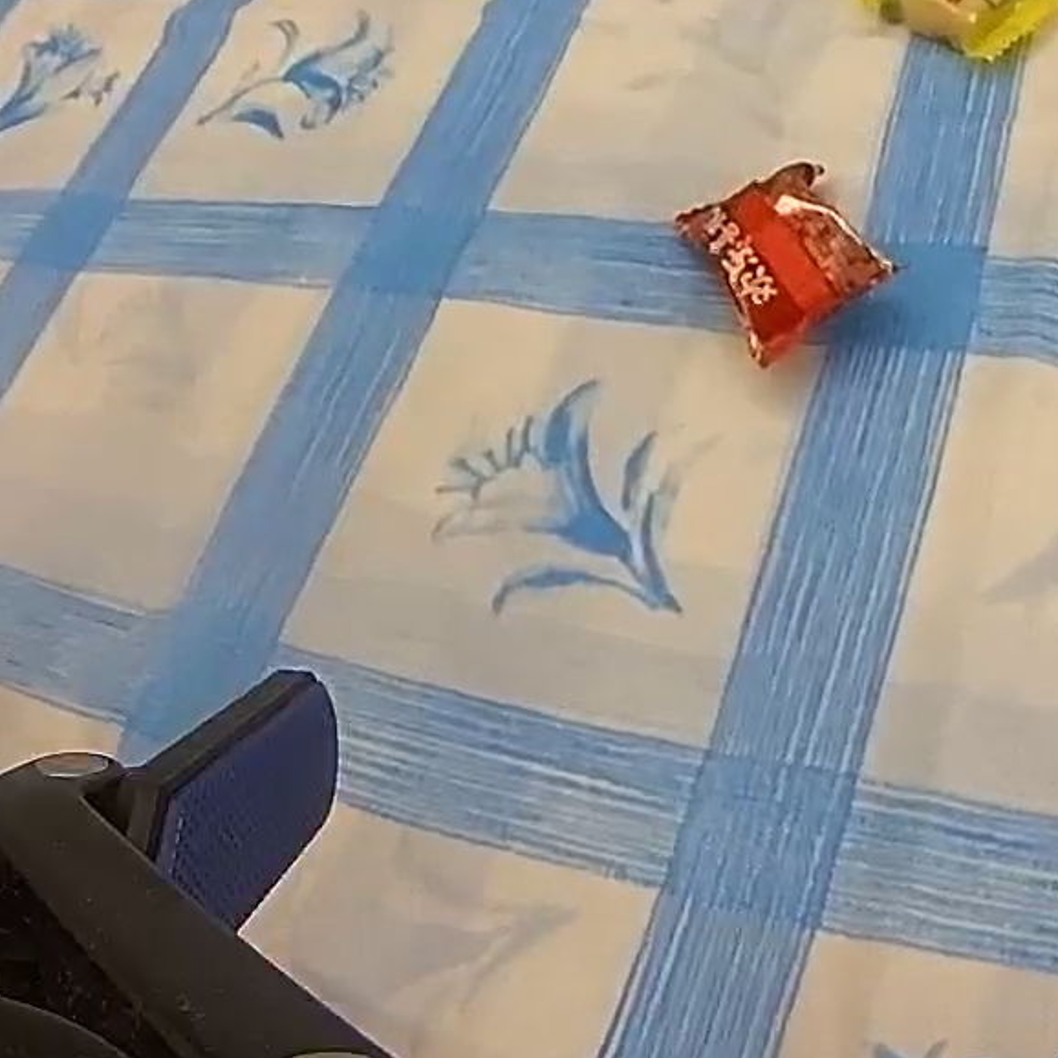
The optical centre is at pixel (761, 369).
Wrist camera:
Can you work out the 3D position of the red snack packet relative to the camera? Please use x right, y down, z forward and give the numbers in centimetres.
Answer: (1.0, -2.0, 27.2)
